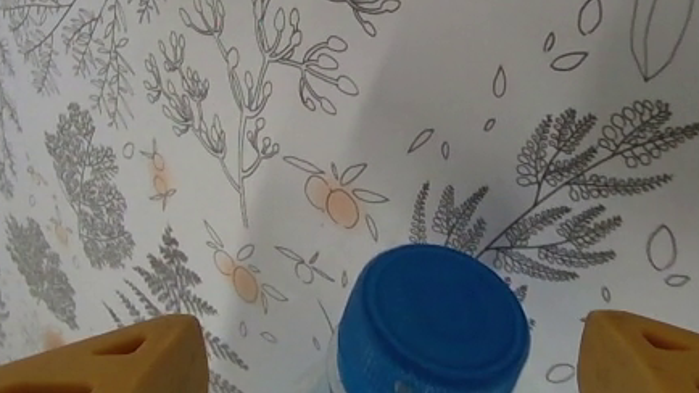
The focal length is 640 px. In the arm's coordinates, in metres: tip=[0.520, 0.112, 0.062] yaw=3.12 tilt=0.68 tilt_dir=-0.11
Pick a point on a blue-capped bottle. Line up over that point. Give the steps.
Blue-capped bottle: at (432, 334)
Where the gripper would land: (448, 296)
Gap right in the picture ≈ 0.000 m
Gap up in the picture ≈ -0.004 m
Picture right, in the arm's axes = (cos(yaw), sin(yaw)) = (cos(3.12), sin(3.12)) = (-1.000, 0.022)
Picture up, in the arm's axes = (-sin(yaw), cos(yaw)) = (-0.022, -1.000)
Move = gap right × picture right + gap up × picture up = 0.000 × (-1.000, 0.022) + (-0.004) × (-0.022, -1.000) = (0.000, 0.004) m
Target = tip + move = (0.520, 0.112) + (0.000, 0.004) = (0.520, 0.116) m
Distance to move = √(0.000² + 0.004²) = 0.004 m
Lined up before the move (within 0.02 m)? 0.004 < 0.02, so yes
